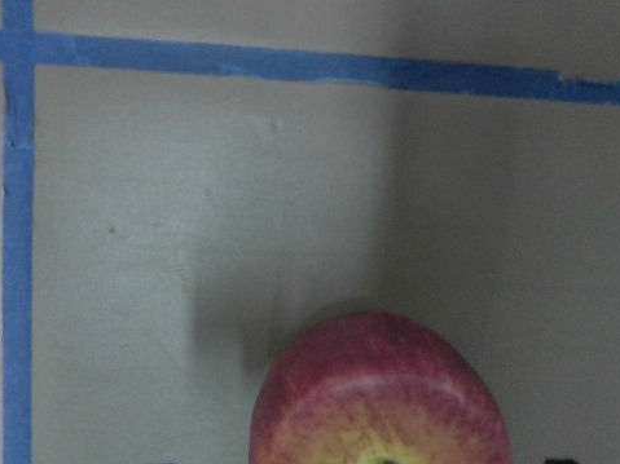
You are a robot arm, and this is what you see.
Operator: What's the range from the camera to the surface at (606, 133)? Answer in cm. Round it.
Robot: It's roughly 20 centimetres from the lens.
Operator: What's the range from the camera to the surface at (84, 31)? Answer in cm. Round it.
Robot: It's roughly 19 centimetres from the lens.
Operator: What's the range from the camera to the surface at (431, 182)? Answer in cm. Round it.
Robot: It's roughly 20 centimetres from the lens.
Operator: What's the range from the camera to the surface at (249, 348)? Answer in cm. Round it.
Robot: It's roughly 21 centimetres from the lens.
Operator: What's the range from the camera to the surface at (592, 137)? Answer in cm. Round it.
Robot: It's roughly 20 centimetres from the lens.
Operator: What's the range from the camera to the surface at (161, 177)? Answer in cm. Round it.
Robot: It's roughly 20 centimetres from the lens.
